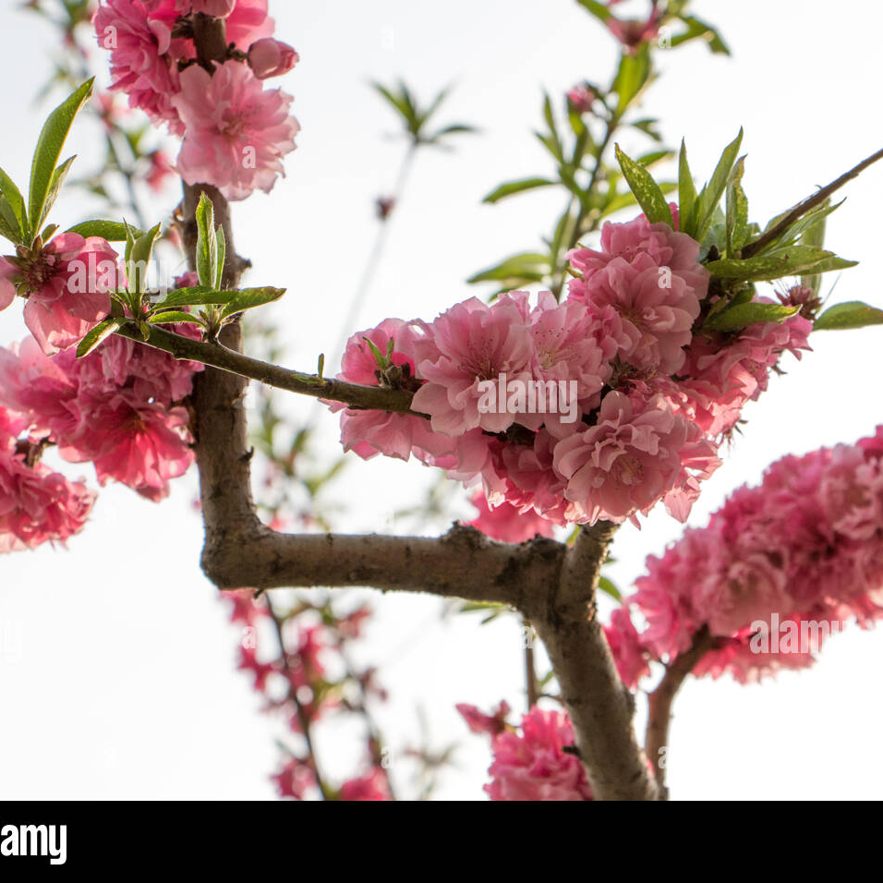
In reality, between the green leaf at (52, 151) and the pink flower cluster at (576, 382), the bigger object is the pink flower cluster.
